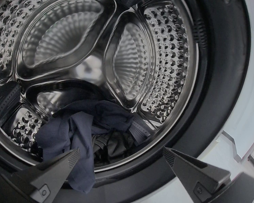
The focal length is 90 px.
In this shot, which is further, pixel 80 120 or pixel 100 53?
pixel 100 53

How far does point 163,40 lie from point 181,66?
4.13 inches

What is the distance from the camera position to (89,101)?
255mm

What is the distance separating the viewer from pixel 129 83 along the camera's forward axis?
13.51 inches

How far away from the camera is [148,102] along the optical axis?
1.200ft

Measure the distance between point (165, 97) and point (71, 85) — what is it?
31.6 cm

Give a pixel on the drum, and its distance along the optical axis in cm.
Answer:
[92, 42], 20.6 cm

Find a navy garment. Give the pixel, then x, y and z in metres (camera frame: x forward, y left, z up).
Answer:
(71, 134), at (0.154, 0.112, -0.067)

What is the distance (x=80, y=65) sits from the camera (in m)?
0.22

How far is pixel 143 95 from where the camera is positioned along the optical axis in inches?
14.95

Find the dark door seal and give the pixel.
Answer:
(222,76)

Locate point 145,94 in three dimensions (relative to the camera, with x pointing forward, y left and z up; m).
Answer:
(0.375, -0.081, 0.029)

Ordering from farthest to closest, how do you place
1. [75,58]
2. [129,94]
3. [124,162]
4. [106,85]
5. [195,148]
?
1. [129,94]
2. [106,85]
3. [75,58]
4. [124,162]
5. [195,148]

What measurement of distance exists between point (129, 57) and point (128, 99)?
0.547 feet

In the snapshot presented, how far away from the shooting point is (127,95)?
1.202 feet

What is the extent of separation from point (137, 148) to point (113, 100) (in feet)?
0.63

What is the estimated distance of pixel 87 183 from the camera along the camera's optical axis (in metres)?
0.10

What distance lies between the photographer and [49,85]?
21.0 cm

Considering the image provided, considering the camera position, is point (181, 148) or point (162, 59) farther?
point (162, 59)

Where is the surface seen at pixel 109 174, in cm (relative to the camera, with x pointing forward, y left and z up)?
(13.1, 2.9, -13.5)
